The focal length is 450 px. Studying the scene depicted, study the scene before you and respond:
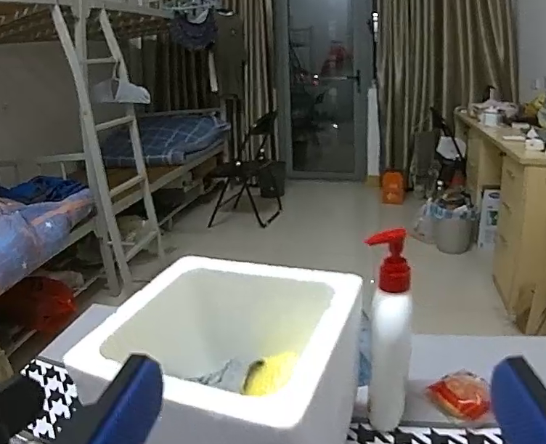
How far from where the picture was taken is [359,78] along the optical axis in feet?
11.905

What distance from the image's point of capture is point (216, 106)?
12.444ft

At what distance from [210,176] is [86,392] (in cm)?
326.1

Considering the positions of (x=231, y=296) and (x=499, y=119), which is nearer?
(x=231, y=296)

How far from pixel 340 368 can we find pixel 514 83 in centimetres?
361.1

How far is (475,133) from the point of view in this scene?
251.4cm

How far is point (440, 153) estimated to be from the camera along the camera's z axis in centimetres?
291.9

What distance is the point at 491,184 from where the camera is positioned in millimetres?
2325

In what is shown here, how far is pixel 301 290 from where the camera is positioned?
14.12 inches

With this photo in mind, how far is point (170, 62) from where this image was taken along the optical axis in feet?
12.433

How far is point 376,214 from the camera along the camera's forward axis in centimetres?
309.5

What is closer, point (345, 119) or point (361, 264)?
point (361, 264)

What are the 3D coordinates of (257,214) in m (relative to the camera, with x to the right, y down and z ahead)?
(-0.107, -0.050, 3.053)

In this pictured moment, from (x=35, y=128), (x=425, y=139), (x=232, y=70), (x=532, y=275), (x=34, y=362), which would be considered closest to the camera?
(x=34, y=362)

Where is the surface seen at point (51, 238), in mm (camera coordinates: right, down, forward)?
(-881, 58, 1613)

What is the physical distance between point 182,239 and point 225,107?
137.1 cm

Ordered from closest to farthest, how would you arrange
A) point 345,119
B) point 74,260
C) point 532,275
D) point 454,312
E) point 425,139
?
point 532,275, point 454,312, point 74,260, point 425,139, point 345,119

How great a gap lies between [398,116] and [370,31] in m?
0.783

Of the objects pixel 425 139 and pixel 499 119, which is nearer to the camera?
pixel 499 119

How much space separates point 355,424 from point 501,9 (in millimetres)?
3658

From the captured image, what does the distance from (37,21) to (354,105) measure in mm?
2664

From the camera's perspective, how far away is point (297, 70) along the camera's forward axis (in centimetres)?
376.3

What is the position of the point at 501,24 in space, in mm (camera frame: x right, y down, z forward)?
(1795, -1632, 3005)
